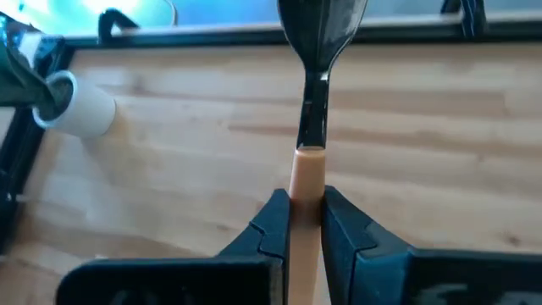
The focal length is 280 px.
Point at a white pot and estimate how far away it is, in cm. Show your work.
Pixel: (85, 119)
Opposite edges: (64, 132), (87, 82)
Apparent size = √((87 − 64)² + (132 − 82)²) = 55 px
Physical size ≈ 9.0 cm
Depth = focal length × physical size ÷ apparent size = 280 × 9.0 ÷ 55 = 45.8 cm
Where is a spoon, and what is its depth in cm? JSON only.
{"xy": [320, 21], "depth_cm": 8.4}
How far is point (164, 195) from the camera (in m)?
0.420
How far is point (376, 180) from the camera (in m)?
0.335
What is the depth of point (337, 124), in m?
0.367
